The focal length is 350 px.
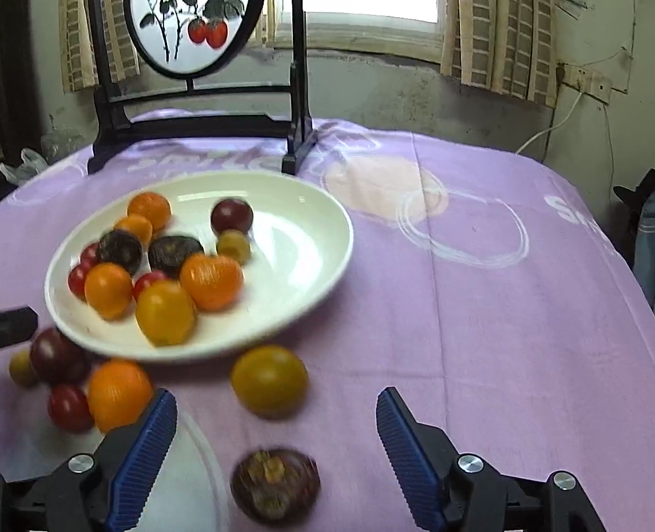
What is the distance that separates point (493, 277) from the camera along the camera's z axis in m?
0.287

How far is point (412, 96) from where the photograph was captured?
3.181 feet

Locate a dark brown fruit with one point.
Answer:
[274, 484]

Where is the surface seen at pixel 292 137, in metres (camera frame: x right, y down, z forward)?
(-0.041, -0.169, 0.438)

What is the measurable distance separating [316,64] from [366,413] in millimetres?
1046

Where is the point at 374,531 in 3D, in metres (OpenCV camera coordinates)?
(0.028, 0.124, 0.132)

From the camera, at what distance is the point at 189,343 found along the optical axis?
20.8 centimetres

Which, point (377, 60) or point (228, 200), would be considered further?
point (377, 60)

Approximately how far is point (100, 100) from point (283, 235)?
44.7cm

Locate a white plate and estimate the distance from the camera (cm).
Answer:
(310,251), 28.9 cm

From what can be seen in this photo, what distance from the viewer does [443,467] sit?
7.4cm

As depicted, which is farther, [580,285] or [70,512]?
[580,285]

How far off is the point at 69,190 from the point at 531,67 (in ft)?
3.421

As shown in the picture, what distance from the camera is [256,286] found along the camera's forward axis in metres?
0.256

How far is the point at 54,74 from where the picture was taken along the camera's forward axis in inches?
39.57

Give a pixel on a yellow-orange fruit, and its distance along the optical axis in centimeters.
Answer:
(269, 380), 16.9 centimeters

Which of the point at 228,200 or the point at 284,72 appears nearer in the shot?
the point at 228,200

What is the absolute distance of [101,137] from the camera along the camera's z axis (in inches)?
18.93

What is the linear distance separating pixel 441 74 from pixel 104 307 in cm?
95.0

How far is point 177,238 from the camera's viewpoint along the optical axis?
26.1cm
